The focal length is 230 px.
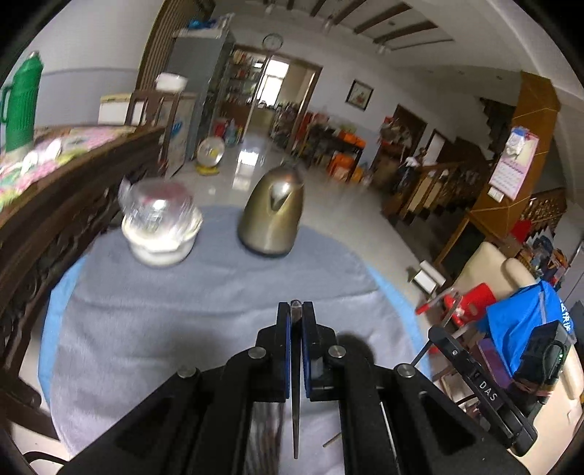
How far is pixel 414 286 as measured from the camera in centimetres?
186.6

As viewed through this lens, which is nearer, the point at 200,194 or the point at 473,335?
the point at 473,335

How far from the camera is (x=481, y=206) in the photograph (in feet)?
4.979

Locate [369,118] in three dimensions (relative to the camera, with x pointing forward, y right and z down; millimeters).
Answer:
(3904, 1637, -2752)

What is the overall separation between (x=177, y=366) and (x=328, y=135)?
4.108 metres

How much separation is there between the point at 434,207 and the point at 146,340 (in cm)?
366.2

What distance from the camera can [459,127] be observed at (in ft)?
12.443

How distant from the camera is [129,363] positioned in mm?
247

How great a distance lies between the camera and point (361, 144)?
3.561m

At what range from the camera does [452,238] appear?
5.959 feet

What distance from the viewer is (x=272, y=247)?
0.539 m

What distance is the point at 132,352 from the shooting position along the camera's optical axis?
26.2cm

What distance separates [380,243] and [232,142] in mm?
3006

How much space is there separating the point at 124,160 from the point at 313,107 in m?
4.254

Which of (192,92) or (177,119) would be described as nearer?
(177,119)

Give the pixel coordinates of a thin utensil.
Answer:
(295, 402)

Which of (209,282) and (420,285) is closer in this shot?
(209,282)

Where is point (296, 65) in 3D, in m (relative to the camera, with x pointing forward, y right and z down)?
(3.190, 0.106, -3.526)
